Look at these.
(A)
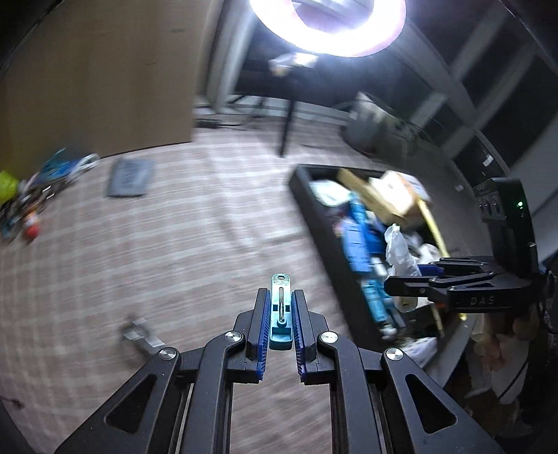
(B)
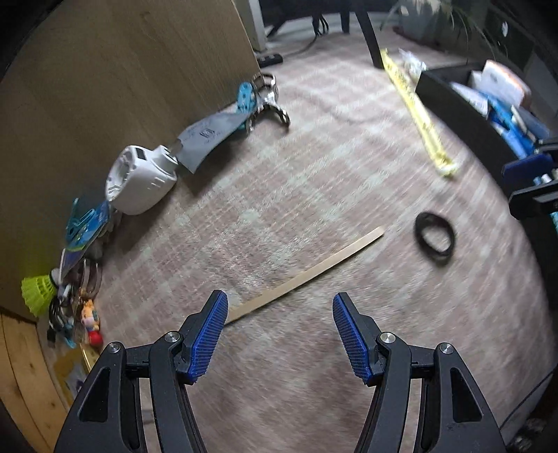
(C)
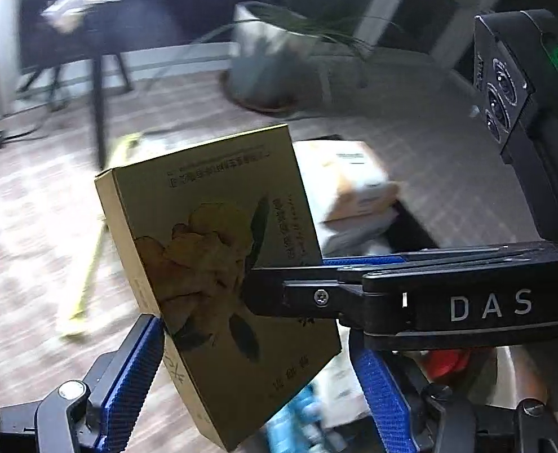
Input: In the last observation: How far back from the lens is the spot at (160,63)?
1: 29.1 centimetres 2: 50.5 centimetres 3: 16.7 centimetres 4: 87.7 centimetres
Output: 2
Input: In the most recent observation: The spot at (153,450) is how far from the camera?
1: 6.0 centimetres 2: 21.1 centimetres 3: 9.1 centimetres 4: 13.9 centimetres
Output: 2
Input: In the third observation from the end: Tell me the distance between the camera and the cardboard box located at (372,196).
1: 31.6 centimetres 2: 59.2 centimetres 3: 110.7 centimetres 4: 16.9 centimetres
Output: 1
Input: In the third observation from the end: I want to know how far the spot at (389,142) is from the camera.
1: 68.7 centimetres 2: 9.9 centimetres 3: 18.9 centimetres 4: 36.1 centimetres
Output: 1
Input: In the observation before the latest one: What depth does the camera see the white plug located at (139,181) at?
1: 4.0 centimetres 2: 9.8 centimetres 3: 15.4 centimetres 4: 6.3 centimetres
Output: 3
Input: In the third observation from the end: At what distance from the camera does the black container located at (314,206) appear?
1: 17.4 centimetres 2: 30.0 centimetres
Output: 2
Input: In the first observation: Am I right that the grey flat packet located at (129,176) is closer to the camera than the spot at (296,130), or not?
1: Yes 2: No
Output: 1
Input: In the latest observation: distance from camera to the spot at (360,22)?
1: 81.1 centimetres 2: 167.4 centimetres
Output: 1
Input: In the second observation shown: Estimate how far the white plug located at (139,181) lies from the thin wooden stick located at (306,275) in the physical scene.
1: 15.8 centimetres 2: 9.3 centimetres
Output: 1
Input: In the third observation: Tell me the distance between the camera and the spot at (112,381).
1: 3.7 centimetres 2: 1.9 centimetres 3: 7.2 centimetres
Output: 3
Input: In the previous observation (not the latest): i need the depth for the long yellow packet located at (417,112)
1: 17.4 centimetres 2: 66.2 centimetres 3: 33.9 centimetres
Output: 1
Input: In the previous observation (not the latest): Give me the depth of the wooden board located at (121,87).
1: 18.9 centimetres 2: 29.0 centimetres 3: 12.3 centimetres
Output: 3
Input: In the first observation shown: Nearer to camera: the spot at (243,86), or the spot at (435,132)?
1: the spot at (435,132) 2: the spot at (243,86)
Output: 2
